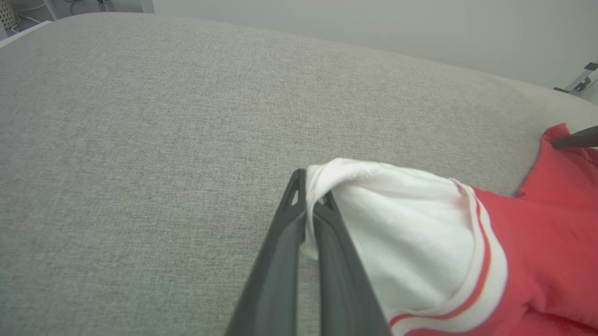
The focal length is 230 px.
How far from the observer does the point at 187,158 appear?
16.8 centimetres

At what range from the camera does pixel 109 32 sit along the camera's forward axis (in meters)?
0.267

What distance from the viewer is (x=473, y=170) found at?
0.210 meters

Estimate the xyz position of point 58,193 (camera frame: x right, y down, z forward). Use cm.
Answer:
(-15.3, 2.1, 13.9)

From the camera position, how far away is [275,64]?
0.869ft

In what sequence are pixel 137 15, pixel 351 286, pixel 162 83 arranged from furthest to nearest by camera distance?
pixel 137 15 → pixel 162 83 → pixel 351 286

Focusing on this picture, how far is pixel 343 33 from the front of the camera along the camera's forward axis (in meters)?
0.557

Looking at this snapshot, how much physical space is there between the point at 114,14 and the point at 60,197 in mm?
313

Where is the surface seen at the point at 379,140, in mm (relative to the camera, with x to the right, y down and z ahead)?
(75, -19, 212)

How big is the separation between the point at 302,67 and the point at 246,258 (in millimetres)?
220

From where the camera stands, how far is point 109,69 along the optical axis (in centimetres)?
21.7

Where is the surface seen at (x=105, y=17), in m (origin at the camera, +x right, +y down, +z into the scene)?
(-0.266, -0.198, 0.299)

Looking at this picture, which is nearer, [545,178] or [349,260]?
[349,260]

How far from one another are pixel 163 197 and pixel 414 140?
21.9cm

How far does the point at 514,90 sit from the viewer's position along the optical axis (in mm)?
369

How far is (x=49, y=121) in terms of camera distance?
171 millimetres

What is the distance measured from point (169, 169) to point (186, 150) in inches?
0.76

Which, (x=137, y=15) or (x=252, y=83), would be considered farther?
(x=137, y=15)

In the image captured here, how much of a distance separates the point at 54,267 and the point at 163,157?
8.6 cm

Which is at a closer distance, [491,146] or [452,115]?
[491,146]

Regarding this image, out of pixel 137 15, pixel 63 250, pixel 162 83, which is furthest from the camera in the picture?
pixel 137 15

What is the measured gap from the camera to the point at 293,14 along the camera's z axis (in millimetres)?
533

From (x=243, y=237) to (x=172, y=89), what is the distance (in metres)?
0.157
